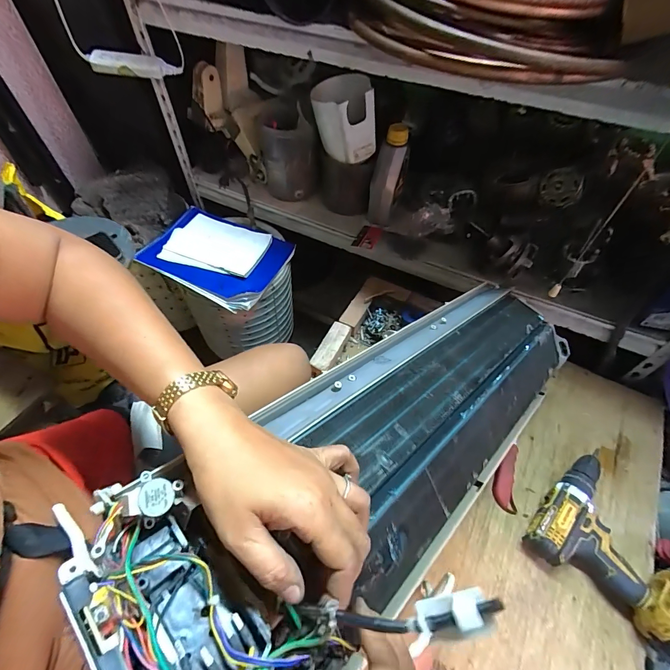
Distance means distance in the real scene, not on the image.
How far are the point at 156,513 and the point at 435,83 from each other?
623 millimetres

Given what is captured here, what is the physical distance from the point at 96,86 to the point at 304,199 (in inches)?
19.98

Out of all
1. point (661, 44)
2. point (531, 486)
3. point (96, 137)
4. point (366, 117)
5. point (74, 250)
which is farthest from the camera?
point (96, 137)

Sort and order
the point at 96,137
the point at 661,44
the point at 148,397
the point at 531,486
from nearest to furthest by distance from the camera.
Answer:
the point at 148,397 < the point at 661,44 < the point at 531,486 < the point at 96,137

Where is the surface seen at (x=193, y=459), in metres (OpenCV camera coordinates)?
(-0.089, 0.079, 0.229)

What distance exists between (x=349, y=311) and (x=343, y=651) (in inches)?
24.26

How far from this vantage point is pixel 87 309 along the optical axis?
27.4cm

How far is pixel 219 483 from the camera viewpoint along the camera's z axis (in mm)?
218

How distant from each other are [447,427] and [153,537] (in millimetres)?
282

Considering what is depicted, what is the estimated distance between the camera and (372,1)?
0.467 metres

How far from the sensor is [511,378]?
49.1cm

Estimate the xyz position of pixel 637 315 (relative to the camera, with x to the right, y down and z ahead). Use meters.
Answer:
(0.552, -0.036, 0.664)

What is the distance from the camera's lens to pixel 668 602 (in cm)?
46.9

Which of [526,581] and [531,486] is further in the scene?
[531,486]

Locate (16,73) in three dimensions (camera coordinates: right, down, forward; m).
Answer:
(-0.700, -0.574, 0.798)

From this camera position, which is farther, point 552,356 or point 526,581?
point 552,356

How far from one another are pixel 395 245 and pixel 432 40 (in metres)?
0.462

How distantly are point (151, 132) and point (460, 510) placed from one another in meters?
1.007

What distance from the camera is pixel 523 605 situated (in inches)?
20.69

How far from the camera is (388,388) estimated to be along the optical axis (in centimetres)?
39.6

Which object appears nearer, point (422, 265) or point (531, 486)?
point (531, 486)

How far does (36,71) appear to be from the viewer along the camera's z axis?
0.826m

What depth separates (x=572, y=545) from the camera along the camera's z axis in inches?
20.49
